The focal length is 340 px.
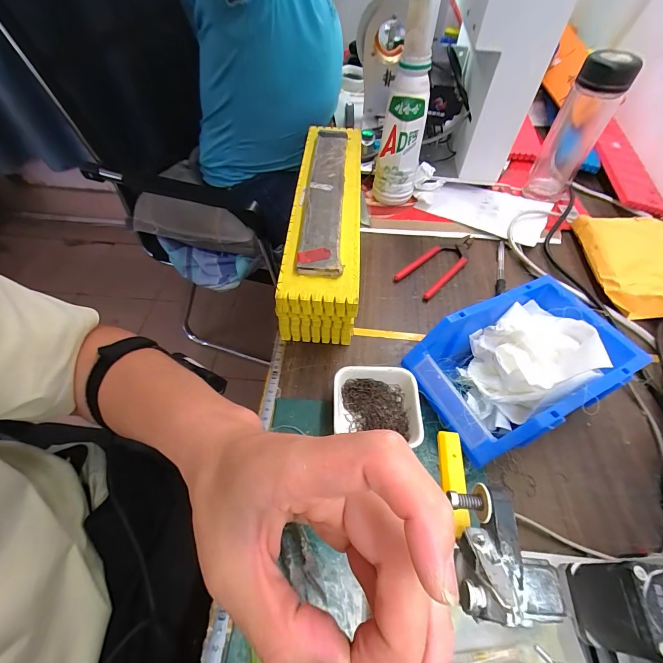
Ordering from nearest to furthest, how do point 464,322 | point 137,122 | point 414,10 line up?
point 464,322 < point 414,10 < point 137,122

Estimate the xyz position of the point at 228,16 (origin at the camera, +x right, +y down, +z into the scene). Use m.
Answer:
(-0.133, -0.408, 0.434)

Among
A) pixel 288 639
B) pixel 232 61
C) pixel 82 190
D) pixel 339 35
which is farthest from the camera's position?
pixel 82 190

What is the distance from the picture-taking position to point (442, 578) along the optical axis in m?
0.10

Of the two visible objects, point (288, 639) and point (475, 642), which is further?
point (475, 642)

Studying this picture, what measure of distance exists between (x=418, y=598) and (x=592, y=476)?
29.8 centimetres

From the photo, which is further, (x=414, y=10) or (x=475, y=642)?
(x=414, y=10)

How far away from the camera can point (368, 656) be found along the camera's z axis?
0.12 m

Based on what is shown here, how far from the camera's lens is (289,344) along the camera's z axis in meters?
0.39

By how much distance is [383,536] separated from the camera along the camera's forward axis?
0.413 feet

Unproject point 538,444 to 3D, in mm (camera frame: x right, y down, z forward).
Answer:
(205, 112, 334)

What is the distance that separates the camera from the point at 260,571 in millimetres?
135

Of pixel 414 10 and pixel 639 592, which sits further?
pixel 414 10

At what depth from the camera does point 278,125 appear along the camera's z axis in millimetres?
643

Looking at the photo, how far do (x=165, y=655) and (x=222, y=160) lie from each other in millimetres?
777

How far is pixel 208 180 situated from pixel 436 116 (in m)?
0.49

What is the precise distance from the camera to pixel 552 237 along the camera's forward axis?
0.51m

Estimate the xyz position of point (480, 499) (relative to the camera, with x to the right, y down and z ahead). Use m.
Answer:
(0.081, 0.092, 0.184)

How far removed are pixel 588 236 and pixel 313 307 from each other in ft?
1.42

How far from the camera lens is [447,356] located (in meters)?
0.37

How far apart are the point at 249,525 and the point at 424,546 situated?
0.08 meters

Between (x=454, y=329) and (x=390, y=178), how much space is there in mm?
298

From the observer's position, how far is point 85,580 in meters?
0.29
